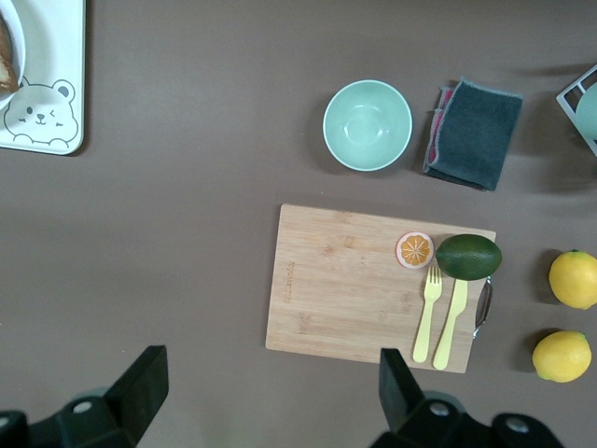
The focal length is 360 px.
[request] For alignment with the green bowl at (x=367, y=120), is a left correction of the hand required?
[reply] no
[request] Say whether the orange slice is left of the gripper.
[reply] no
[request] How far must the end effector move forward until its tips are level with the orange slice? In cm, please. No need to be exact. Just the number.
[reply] 38
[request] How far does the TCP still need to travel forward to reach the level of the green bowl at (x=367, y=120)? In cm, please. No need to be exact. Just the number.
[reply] 38
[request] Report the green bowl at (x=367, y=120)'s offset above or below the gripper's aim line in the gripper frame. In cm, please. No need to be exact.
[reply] 17 up
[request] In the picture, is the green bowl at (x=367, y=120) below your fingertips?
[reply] no
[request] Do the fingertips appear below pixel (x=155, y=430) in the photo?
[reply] no
